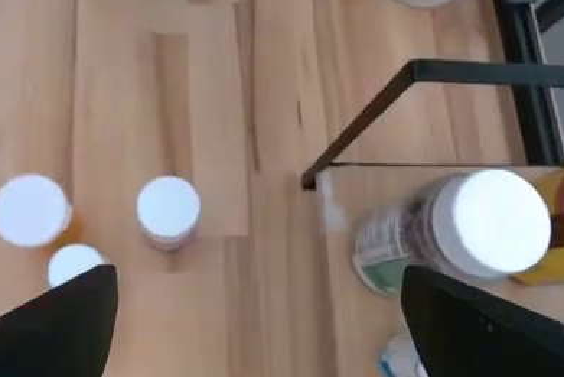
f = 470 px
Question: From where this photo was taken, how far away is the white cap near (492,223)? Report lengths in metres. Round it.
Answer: 0.22 m

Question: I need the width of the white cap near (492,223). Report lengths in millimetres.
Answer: 53 mm

